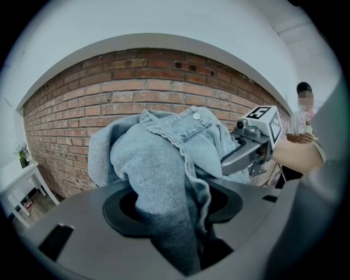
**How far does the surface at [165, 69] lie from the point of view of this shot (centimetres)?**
33.0

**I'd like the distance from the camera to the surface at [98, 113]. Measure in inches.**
13.0

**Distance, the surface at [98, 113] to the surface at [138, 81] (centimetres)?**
26.6

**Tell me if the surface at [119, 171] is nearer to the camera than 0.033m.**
no

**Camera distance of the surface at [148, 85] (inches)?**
13.4

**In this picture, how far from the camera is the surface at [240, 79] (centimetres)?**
39.2

